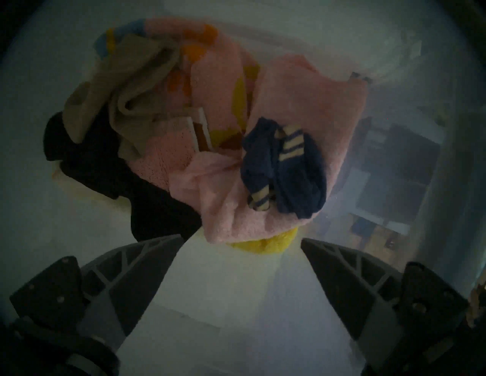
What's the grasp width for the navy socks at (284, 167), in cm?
The navy socks at (284, 167): about 8 cm.
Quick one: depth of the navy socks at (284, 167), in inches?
Maybe 6 in.
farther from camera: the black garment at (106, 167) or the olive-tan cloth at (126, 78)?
The black garment, by depth.
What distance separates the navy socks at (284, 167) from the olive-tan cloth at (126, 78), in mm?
About 175 mm, straight-line.
